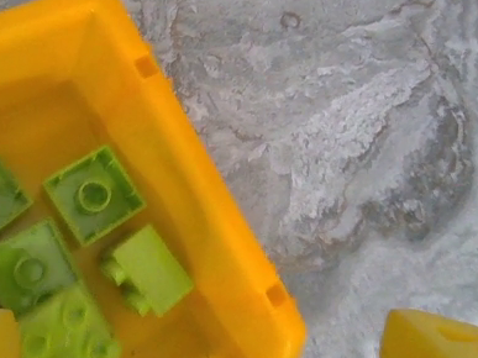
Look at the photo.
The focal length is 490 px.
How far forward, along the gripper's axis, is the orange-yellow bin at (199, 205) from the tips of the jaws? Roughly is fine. The orange-yellow bin at (199, 205): 8 centimeters.
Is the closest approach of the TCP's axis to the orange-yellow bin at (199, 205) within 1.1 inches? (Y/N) Y
